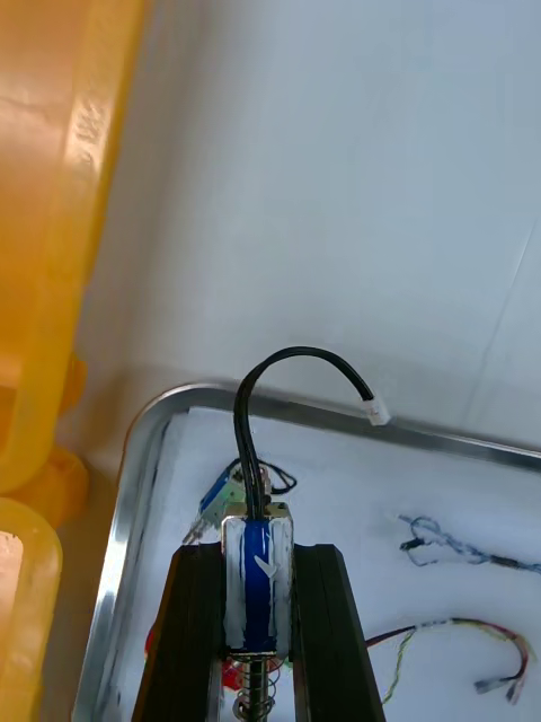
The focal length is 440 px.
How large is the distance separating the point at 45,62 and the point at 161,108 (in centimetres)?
5.4

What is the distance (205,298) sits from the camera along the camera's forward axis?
0.229 meters

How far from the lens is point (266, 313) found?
0.769ft

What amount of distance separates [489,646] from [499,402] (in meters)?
0.173

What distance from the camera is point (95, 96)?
0.475 feet

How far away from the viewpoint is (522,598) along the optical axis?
290mm

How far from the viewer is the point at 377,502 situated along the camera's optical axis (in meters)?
0.264

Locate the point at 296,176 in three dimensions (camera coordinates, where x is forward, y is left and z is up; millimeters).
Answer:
(221, -19, 87)

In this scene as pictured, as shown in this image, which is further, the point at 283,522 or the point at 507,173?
the point at 507,173

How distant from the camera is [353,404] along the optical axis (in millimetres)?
251

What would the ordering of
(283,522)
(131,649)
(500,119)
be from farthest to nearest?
(131,649)
(500,119)
(283,522)

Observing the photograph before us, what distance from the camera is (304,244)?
0.229m

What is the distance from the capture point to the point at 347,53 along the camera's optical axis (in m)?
0.212

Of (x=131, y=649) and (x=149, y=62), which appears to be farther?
(x=131, y=649)

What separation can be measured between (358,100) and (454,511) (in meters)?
0.239

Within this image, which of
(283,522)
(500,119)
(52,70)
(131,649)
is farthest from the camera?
(131,649)

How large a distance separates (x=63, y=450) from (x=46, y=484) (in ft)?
0.112

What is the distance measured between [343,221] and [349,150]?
0.035 metres

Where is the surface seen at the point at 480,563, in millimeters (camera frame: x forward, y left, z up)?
(281, -141, -137)

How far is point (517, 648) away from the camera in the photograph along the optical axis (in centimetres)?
29.8

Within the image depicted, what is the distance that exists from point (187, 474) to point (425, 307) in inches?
6.31

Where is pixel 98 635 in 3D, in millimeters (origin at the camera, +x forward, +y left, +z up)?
(236, 87, -154)
